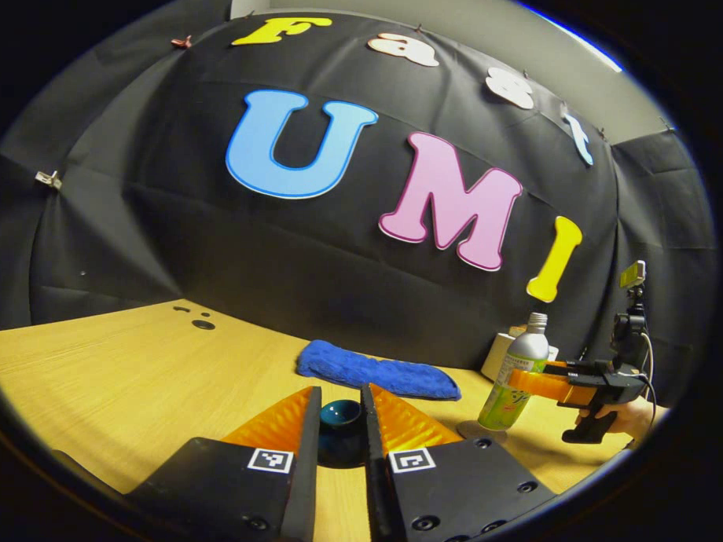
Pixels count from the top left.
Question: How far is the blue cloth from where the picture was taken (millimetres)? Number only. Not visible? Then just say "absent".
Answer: 449

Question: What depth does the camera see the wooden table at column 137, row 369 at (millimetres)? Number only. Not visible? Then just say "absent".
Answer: 204

